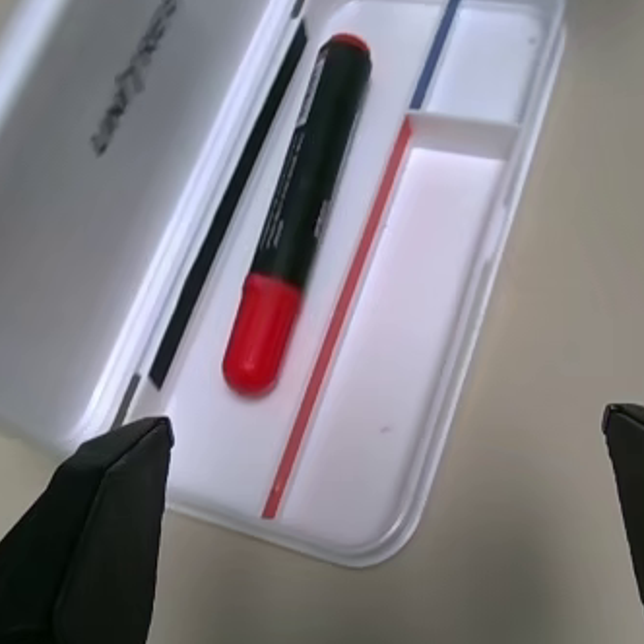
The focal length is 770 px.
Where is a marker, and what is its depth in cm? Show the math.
Pixel: (295, 224)
Endpoints: (270, 206), (325, 223)
Size in pixels = √((325 - 270)² + (223 - 206)²) = 58 px
Real size ≈ 1.8 cm
Distance from the camera = focal length × real size / size in pixels = 770 × 1.8 / 58 = 23.9 cm
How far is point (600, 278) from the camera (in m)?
0.22
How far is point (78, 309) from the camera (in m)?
0.20
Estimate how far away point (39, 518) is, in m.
0.09
